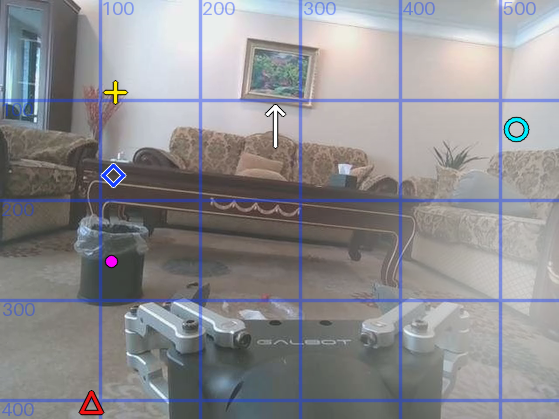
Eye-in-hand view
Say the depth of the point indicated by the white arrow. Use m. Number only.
3.8
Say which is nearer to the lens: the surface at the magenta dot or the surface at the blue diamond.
surface at the magenta dot
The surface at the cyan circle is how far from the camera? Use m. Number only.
3.7
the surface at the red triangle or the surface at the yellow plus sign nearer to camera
surface at the red triangle
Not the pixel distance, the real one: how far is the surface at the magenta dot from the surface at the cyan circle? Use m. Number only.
4.2
